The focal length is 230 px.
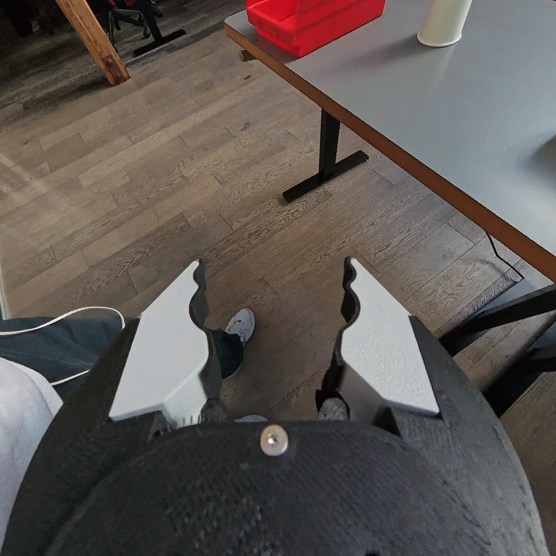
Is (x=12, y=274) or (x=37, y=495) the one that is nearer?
(x=37, y=495)

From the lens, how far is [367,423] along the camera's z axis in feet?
0.221

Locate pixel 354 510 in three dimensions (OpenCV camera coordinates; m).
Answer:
(0.013, 0.041, 0.041)

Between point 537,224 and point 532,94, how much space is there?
29.7 cm

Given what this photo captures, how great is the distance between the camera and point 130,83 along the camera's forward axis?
6.892 feet

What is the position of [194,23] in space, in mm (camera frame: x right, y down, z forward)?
(-889, -2699, 2474)

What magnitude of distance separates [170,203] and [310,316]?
1.101 m

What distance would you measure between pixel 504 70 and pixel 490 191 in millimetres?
323

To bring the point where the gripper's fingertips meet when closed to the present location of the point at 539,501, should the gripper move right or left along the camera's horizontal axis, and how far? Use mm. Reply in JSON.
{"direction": "right", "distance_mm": 827}

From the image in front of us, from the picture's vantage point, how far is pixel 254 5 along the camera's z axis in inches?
23.06

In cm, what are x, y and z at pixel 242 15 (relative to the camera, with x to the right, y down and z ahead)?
(-10.4, -77.7, 69.1)

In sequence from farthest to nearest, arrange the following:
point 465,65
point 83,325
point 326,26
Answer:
1. point 326,26
2. point 465,65
3. point 83,325

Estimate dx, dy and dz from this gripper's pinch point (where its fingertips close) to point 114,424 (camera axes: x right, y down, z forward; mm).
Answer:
(-38, 49, -96)

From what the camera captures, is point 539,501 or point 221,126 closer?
point 539,501

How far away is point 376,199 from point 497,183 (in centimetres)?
99.7

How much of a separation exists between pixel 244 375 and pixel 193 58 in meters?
2.789

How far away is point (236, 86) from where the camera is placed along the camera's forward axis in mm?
1889

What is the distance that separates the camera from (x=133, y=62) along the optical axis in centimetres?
225.9

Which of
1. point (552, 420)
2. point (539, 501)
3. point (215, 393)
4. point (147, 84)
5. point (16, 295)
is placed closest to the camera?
point (215, 393)

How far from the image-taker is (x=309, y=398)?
93.3 cm

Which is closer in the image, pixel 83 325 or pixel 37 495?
pixel 37 495

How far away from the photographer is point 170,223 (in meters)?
1.384

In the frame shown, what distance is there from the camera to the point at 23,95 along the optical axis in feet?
7.375

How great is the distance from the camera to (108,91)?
2.088 metres

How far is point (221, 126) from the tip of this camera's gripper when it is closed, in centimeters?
193.6

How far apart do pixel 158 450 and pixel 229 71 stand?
105.30 inches

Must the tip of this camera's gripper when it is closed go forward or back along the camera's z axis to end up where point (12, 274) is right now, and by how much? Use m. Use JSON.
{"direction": "forward", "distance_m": 1.212}
